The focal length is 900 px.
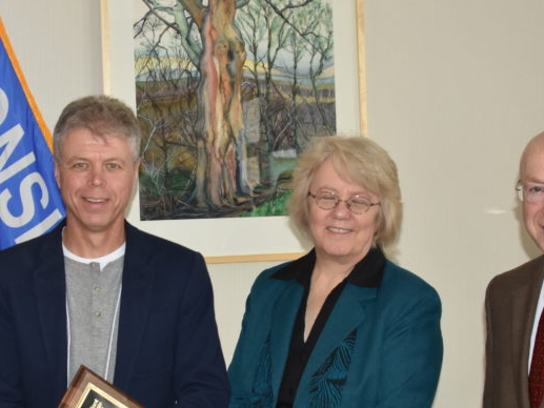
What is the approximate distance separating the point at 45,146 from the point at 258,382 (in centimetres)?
130

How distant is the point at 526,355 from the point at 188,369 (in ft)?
2.63

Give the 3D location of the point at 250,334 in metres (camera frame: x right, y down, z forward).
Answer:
(-0.06, 0.35, 2.37)

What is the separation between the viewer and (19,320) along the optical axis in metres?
2.12

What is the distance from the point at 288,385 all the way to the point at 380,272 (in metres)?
0.37

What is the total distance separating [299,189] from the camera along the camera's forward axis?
7.88 feet

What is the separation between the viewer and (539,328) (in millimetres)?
2073

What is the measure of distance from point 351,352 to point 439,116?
1.71 metres

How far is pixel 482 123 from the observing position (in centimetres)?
370

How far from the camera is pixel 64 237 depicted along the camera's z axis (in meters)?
2.27

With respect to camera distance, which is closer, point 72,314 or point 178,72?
point 72,314

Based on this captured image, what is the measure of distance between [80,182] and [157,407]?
0.58 metres

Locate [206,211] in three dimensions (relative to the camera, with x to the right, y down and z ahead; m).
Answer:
(-0.25, 0.03, 3.39)

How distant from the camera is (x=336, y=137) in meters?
2.38

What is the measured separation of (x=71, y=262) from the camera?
7.30 ft

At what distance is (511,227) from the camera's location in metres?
3.72

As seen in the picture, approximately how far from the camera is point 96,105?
220cm

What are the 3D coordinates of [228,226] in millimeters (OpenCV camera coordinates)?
(-165, 87, 3417)

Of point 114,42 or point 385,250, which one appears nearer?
point 385,250

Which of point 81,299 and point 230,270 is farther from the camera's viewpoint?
point 230,270

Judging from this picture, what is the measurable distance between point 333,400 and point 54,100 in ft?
5.81
